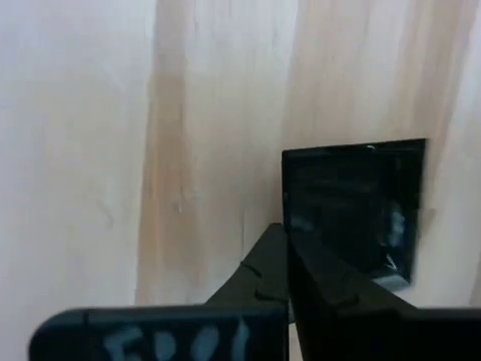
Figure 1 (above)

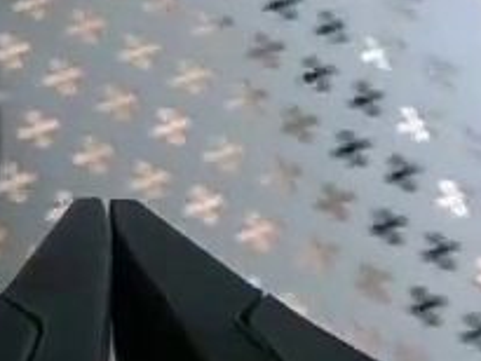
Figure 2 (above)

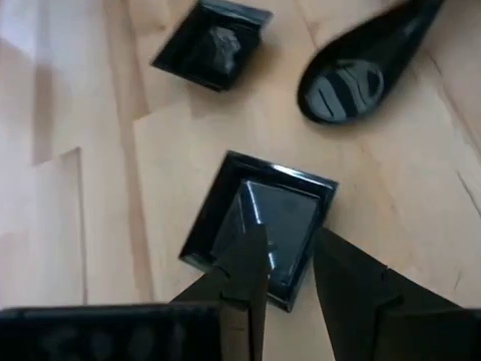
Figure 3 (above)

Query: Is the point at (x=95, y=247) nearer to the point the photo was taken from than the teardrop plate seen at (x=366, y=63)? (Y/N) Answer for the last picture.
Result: N
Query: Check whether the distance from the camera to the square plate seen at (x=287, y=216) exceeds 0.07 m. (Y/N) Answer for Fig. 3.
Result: Y
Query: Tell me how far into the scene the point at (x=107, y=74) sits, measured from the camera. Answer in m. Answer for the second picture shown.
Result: approximately 0.141 m
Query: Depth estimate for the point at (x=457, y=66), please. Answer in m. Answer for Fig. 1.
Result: approximately 0.166 m
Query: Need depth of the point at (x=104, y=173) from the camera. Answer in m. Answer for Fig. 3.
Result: approximately 0.225 m
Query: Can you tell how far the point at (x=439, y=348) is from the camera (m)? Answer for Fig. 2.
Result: approximately 0.154 m
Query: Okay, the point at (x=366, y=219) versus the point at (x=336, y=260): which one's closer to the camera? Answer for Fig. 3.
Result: the point at (x=336, y=260)
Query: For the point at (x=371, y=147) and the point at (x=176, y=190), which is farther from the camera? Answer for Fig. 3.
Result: the point at (x=176, y=190)
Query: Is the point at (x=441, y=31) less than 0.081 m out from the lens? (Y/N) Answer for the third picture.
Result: N
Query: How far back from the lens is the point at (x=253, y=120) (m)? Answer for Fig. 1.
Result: approximately 0.141 m
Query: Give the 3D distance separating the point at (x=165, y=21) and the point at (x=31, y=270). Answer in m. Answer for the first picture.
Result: approximately 0.105 m
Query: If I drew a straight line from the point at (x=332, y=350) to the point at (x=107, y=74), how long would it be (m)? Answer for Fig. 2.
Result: approximately 0.085 m
